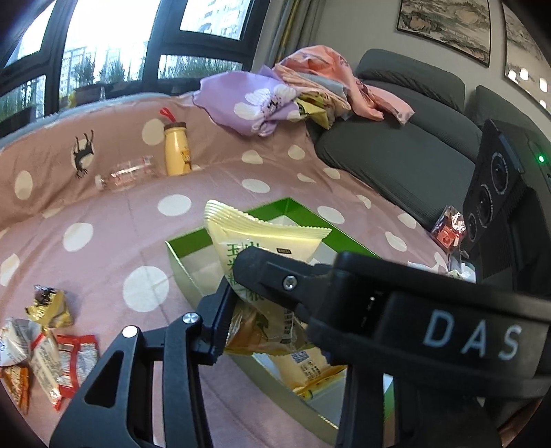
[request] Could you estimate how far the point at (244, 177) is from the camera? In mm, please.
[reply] The depth is 524 millimetres.
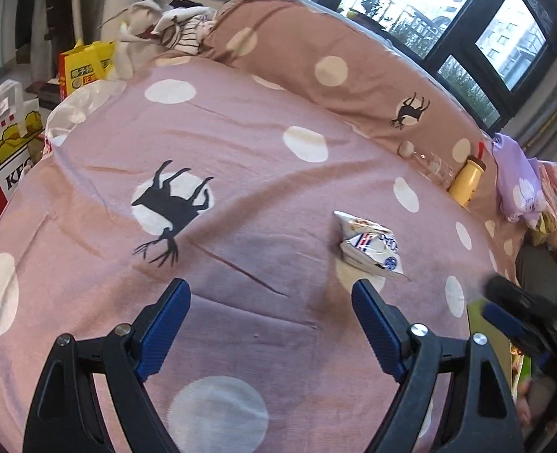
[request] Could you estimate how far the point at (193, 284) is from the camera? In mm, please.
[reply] The depth is 158 millimetres.
